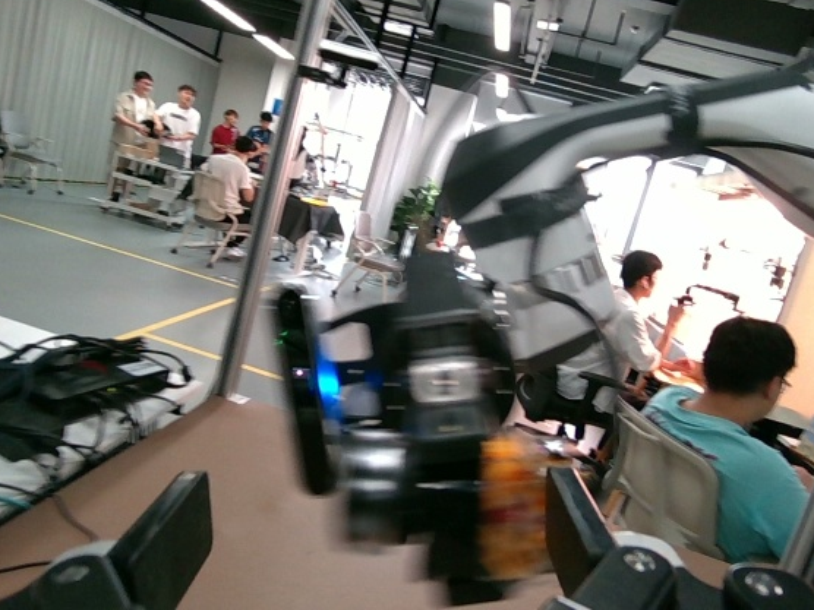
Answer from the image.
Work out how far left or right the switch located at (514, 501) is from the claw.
Roughly 48 mm to the right for the switch located at (514, 501).

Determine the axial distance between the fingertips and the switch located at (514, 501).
The switch located at (514, 501) is 52 mm ahead.

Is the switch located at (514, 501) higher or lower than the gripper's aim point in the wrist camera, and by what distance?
Approximately 34 mm down.

